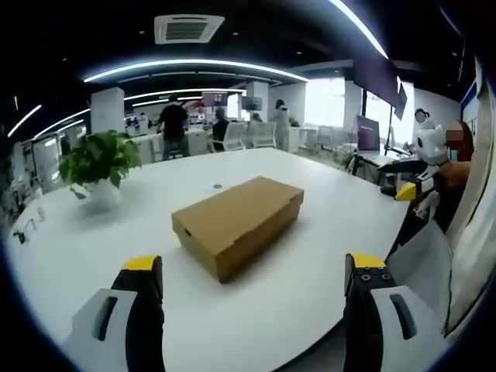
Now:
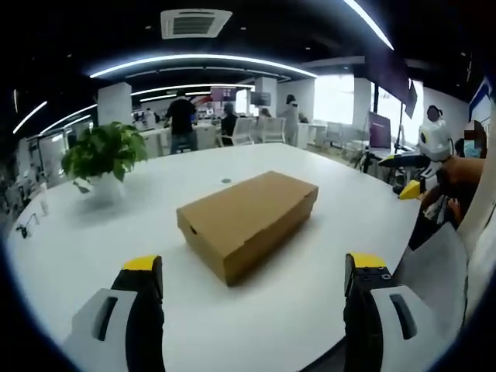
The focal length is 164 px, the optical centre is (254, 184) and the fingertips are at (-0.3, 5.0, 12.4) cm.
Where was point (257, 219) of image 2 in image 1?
[246, 221]
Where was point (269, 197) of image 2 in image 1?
[257, 201]
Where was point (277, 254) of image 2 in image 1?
[265, 254]
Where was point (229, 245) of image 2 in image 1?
[219, 244]
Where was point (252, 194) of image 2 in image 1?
[241, 198]
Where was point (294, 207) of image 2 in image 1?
[280, 210]
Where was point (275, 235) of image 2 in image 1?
[262, 236]
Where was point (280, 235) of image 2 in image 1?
[267, 237]
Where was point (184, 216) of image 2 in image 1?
[179, 220]
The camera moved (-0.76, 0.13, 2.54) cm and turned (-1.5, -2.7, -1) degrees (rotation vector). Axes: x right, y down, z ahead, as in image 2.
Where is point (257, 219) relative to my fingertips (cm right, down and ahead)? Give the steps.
In image 1: (246, 221)
Lens distortion: small
Corrected for the turn = (246, 221) rotated by (1.5, 2.7, 1) degrees = (253, 216)
Disparity in x = 253 - 257 = -4 px, too small to triangulate
Estimated depth ~ 27.4 cm
Right of the camera = (x - centre x) * depth / focal length = (257 - 254) * 27.4 / 164 = 0.5 cm
Down from the camera = (y - centre y) * depth / focal length = (219 - 184) * 27.4 / 164 = 5.8 cm
Offset = (right, down, depth) - fingertips = (0.5, 5.8, 27.4) - (-0.3, 5.0, 12.4) = (0.8, 0.8, 15.0) cm
Is that point where the fingertips would close? no
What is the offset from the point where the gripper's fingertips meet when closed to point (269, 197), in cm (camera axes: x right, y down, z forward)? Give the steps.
In image 1: (257, 201)
Lens distortion: small
Corrected for the turn = (257, 201) rotated by (1.5, 2.7, 1) degrees = (264, 197)
Disparity in x = 264 - 269 = -5 px, too small to triangulate
Estimated depth ~ 34.3 cm
Right of the camera = (x - centre x) * depth / focal length = (269 - 254) * 34.3 / 164 = 3.1 cm
Down from the camera = (y - centre y) * depth / focal length = (197 - 184) * 34.3 / 164 = 2.7 cm
Offset = (right, down, depth) - fingertips = (3.1, 2.7, 34.3) - (-0.3, 5.0, 12.4) = (3.4, -2.3, 21.9) cm
Is that point where the fingertips would close? no
